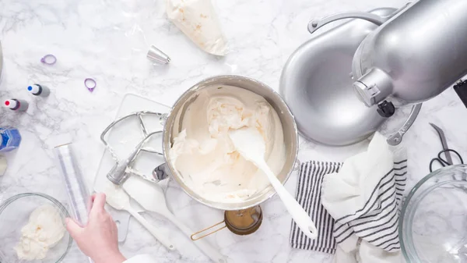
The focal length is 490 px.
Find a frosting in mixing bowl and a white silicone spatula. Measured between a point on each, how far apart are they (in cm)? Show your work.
Frosting in mixing bowl: at (219, 150), depth ~ 83.9 cm
White silicone spatula: at (257, 157), depth ~ 80.6 cm
Offset in the image plane ~ 6.4 cm
Depth offset = 83.9 - 80.6 = 3.3 cm
Total distance = sqrt(offset in the image plane**2 + depth offset**2) = sqrt(6.4**2 + 3.3**2) = 7.2 cm
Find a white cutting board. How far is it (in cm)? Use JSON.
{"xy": [126, 145], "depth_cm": 91.7}
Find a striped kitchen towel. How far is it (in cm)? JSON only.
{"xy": [366, 197], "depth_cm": 84.9}
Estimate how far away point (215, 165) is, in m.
0.837
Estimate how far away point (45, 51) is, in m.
0.930
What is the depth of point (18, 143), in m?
0.922
